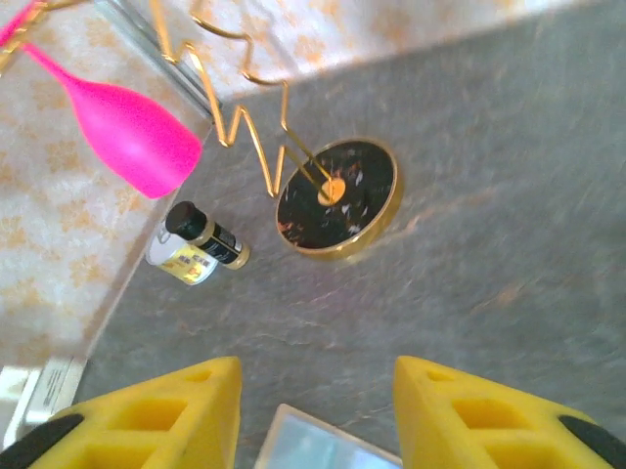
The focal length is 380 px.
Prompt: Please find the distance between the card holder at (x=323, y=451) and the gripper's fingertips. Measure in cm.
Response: 26.0

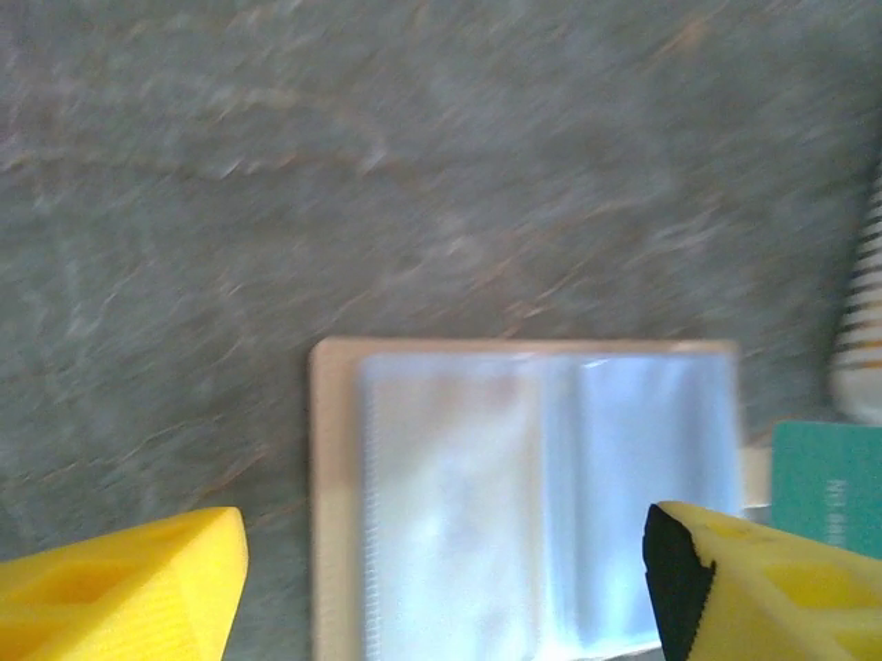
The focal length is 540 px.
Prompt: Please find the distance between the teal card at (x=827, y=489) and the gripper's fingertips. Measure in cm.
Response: 8.3

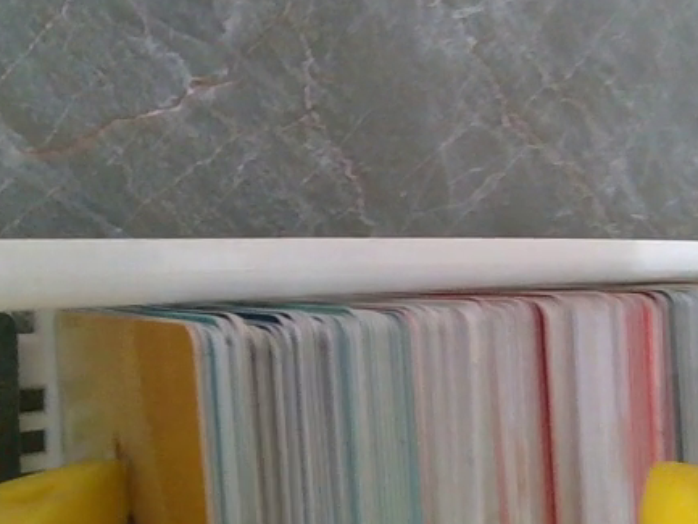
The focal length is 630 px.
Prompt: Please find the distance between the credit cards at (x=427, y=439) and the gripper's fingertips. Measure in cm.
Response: 1.2

